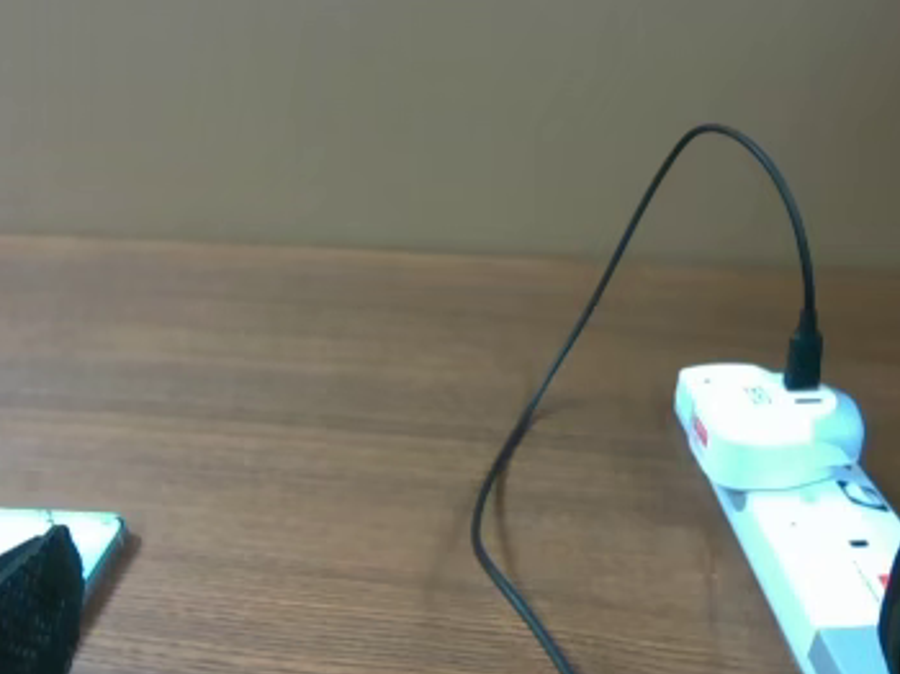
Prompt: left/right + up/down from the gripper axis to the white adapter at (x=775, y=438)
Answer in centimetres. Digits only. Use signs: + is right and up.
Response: (12.1, -13.7)

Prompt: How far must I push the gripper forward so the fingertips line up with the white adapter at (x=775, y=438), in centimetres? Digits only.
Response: 21.8

